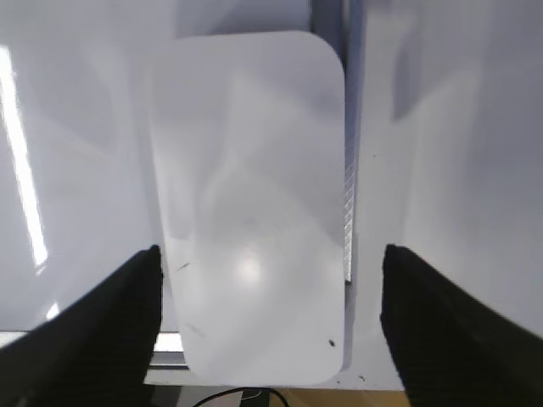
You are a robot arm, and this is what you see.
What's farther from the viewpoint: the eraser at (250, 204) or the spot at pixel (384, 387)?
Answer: The spot at pixel (384, 387).
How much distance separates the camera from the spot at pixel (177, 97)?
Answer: About 12.8 cm.
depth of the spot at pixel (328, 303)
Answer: About 14.5 cm.
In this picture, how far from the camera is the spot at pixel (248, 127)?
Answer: About 12.8 cm.
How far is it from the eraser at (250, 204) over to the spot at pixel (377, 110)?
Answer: About 6.7 cm.
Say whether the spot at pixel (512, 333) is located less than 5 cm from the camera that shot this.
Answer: No.
